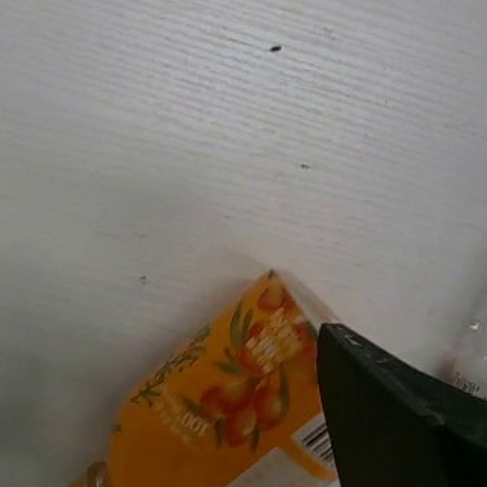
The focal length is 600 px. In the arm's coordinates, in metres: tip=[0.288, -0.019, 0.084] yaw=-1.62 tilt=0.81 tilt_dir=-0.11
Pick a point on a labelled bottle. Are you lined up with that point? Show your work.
Labelled bottle: pixel (220, 448)
Where the gripper would land, going straight down: (145, 296)
Gap right in the image ~ 0.020 m
Gap up in the image ~ -0.033 m
Image right, in the arm's axes = (cos(yaw), sin(yaw)) = (cos(-1.62), sin(-1.62)) = (-0.049, -0.999)
Image up, in the arm's axes = (-sin(yaw), cos(yaw)) = (0.999, -0.049)
Move = gap right * image right + gap up * image up = 0.020 * (-0.049, -0.999) + (-0.033) * (0.999, -0.049) = (-0.034, -0.018) m
New position = tip + move = (0.288, -0.019) + (-0.034, -0.018) = (0.254, -0.037) m
Length of the move = sqrt((-0.034)**2 + (-0.018)**2) = 0.038 m
Lined up (within 0.02 m)? 0.038 >= 0.02, so no
